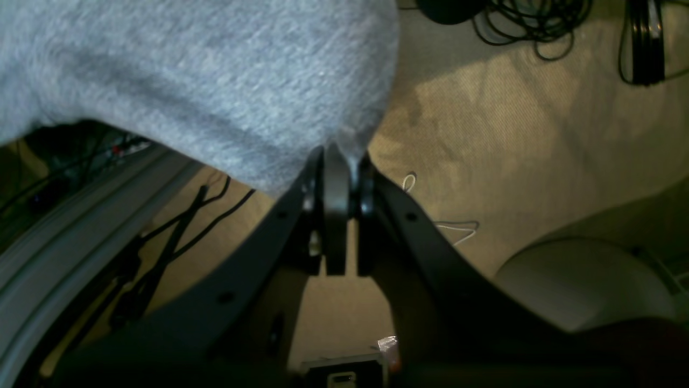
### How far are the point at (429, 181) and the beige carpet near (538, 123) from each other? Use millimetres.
352

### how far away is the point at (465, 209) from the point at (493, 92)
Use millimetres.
401

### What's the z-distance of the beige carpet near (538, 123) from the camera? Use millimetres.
861

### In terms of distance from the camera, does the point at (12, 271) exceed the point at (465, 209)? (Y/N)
N

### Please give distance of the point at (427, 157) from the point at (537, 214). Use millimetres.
469

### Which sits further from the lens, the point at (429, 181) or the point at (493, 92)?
point at (429, 181)

